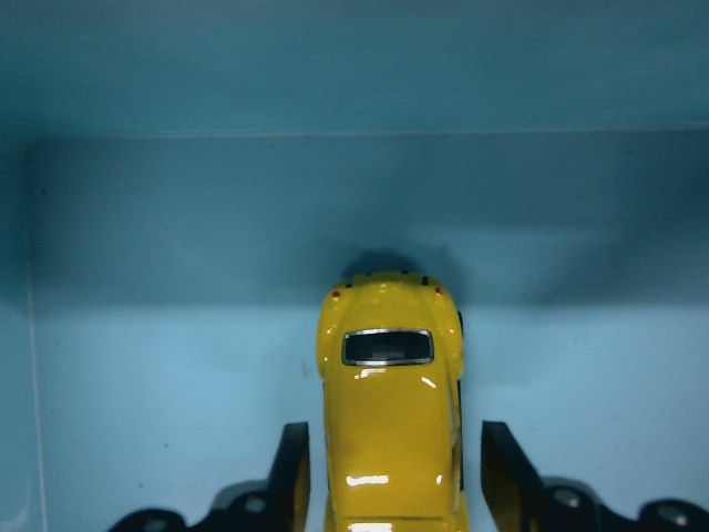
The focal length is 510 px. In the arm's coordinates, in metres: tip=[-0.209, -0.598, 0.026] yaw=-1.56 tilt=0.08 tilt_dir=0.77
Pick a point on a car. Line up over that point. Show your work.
Car: pixel (390, 327)
Going straight down, the gripper lands at: (395, 455)
Gap right in the image ≈ -0.001 m
Gap up in the image ≈ 0.041 m
Image right, in the arm's axes = (cos(yaw), sin(yaw)) = (cos(-1.56), sin(-1.56)) = (0.011, -1.000)
Image up, in the arm's axes = (-sin(yaw), cos(yaw)) = (1.000, 0.011)
Move = gap right · image right + gap up · image up = -0.001 · (0.011, -1.000) + 0.041 · (1.000, 0.011) = (0.041, 0.001) m
Target = tip + move = (-0.209, -0.598) + (0.041, 0.001) = (-0.168, -0.597) m
Length of the move = √(0.041² + 0.001²) = 0.041 m
Lined up already (within 0.02 m)? 0.041 ≥ 0.02, so no
